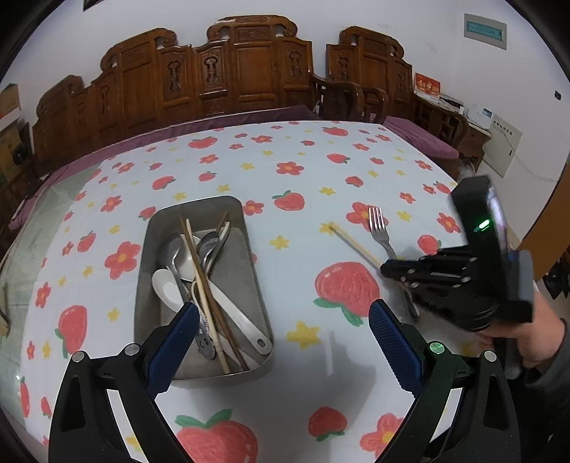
camera to the surface at x=185, y=326 longer than camera to the surface at x=145, y=126? Write 1 for yes and 0 for no. -> 0
Camera-to-surface at x=369, y=191 range? Round it. -> Depth: 15 inches.
From where the camera sits, does the surface at x=245, y=289 lie nearer than the surface at x=326, y=408? Write 1 for yes and 0 for no. -> 0
Could you tell me how far apart the surface at x=296, y=363 and the surface at x=145, y=126 really are? Round it. -> It's about 55 inches.
From the camera, how far is the surface at x=296, y=363? Round it. -> Close to 7 inches.
Compute the depth of the surface at x=347, y=399 in camera coordinates. Round it. -> 6 inches, roughly.
Can you measure the surface at x=369, y=191 to the surface at x=185, y=326? Round it. -> It's about 15 inches.
Give the 3D distance separating the surface at x=326, y=408 and the surface at x=245, y=289. Round it. -> Best guess: 6 inches.
